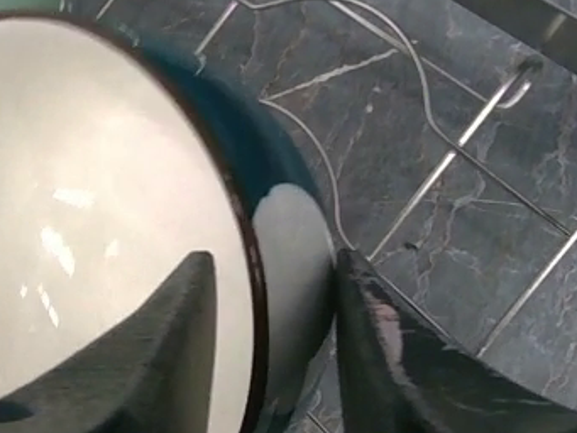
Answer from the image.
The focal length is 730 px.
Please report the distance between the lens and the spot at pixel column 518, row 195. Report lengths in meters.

0.225

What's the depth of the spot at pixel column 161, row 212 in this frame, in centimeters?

15.9

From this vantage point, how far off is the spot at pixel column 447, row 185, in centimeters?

23.4

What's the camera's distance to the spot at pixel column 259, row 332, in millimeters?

120

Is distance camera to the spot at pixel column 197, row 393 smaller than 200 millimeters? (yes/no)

Yes.

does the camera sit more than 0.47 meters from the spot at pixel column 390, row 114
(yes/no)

No.

